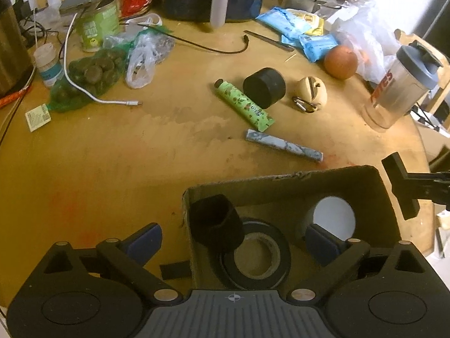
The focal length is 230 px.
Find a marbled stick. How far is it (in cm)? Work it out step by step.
Location: (284, 145)
Opposite edges: (245, 133), (323, 157)
Size in the image = √((323 − 245)² + (157 − 133)²) = 82 px
Actual size ≈ 11.2 cm
Depth = focal length × actual size ÷ size in the image = 230 × 11.2 ÷ 82 = 31.4 cm
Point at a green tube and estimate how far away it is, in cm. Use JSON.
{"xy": [244, 105], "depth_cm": 31.3}
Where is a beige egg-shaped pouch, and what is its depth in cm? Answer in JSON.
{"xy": [312, 91], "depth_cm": 33.0}
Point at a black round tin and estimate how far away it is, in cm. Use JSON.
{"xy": [264, 86], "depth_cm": 29.7}
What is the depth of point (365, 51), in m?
0.407
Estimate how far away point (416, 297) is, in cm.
4.7
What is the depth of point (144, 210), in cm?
24.1
